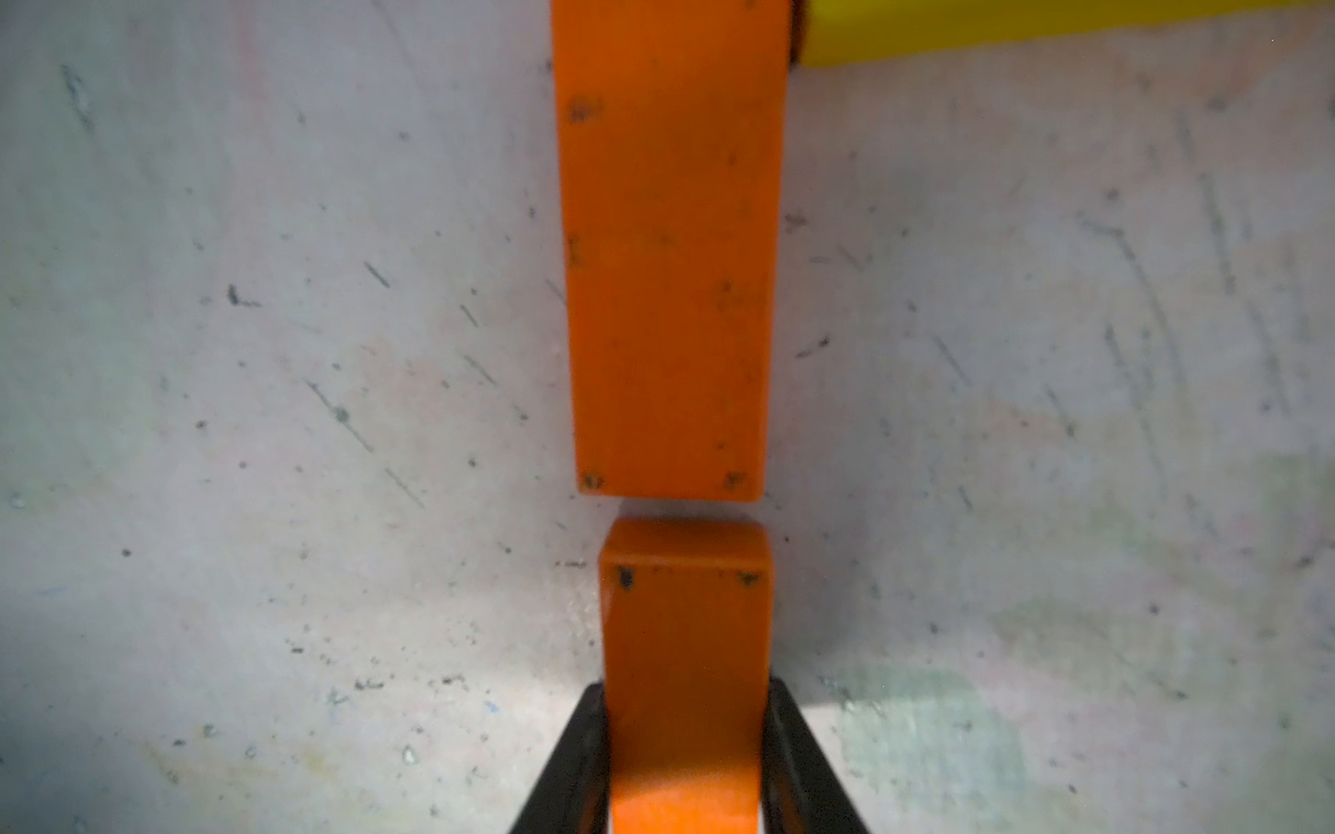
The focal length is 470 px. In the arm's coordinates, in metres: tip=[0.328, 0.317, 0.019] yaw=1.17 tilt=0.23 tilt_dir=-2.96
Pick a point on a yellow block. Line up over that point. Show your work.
Yellow block: pixel (1011, 29)
Where the gripper would land: (677, 700)
Error right in the picture ≈ 0.043 m
Error up in the picture ≈ 0.105 m
Picture right, in the arm's axes = (cos(yaw), sin(yaw)) = (cos(1.17), sin(1.17)) = (0.390, 0.921)
Picture up, in the arm's axes = (-sin(yaw), cos(yaw)) = (-0.921, 0.390)
Move = error right × picture right + error up × picture up = 0.043 × (0.390, 0.921) + 0.105 × (-0.921, 0.390) = (-0.080, 0.081) m
Goal = tip + move = (0.328, 0.317) + (-0.080, 0.081) = (0.248, 0.398) m
Distance to move = √((-0.080)² + 0.081²) = 0.114 m
Lined up to begin with (within 0.02 m)? 0.114 ≥ 0.02, so no
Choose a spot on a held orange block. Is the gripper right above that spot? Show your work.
Held orange block: pixel (686, 634)
Where the gripper would land: (677, 700)
Error right in the picture ≈ 0.002 m
Error up in the picture ≈ 0.023 m
Picture right, in the arm's axes = (cos(yaw), sin(yaw)) = (cos(1.17), sin(1.17)) = (0.390, 0.921)
Picture up, in the arm's axes = (-sin(yaw), cos(yaw)) = (-0.921, 0.390)
Move = error right × picture right + error up × picture up = 0.002 × (0.390, 0.921) + 0.023 × (-0.921, 0.390) = (-0.020, 0.011) m
Goal = tip + move = (0.328, 0.317) + (-0.020, 0.011) = (0.308, 0.328) m
Distance to move = √((-0.020)² + 0.011²) = 0.023 m
Lined up (within 0.02 m)? 0.023 ≥ 0.02, so no
